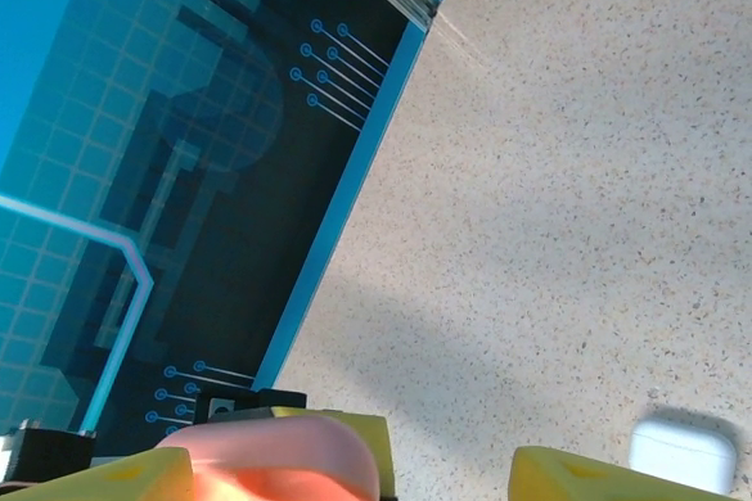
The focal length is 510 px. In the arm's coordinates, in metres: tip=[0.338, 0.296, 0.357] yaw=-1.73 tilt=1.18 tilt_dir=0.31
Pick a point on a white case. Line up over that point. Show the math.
White case: at (683, 454)
Spot straight below the gripper: below the picture
Error right in the picture ≈ -0.030 m
Error up in the picture ≈ 0.046 m
Picture right, in the arm's axes = (cos(yaw), sin(yaw)) = (cos(-1.73), sin(-1.73)) = (-0.159, -0.987)
Picture up, in the arm's axes = (-sin(yaw), cos(yaw)) = (0.987, -0.159)
Move = error right · picture right + error up · picture up = -0.030 · (-0.159, -0.987) + 0.046 · (0.987, -0.159) = (0.050, 0.022) m
Goal = tip + move = (0.338, 0.296) + (0.050, 0.022) = (0.388, 0.318) m
Length of the move = √(0.050² + 0.022²) = 0.055 m
Already lined up (within 0.02 m)? 0.055 ≥ 0.02, so no
